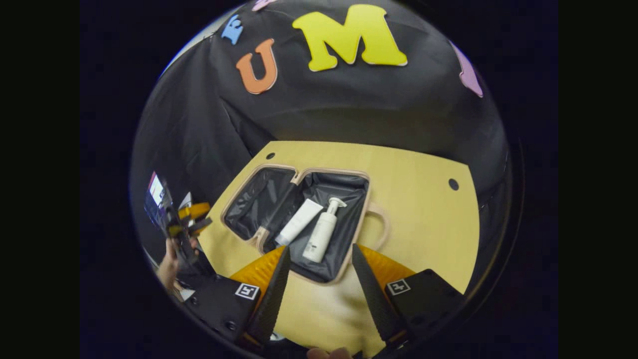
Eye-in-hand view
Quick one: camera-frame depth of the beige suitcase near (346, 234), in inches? 14.1 inches
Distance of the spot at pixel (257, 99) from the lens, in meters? 0.564 meters
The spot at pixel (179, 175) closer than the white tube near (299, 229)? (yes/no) no
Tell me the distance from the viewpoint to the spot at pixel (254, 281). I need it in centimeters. 8.5 centimeters
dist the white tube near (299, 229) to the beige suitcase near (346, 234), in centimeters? 11.8 centimeters
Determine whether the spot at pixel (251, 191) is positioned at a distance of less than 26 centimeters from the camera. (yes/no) no
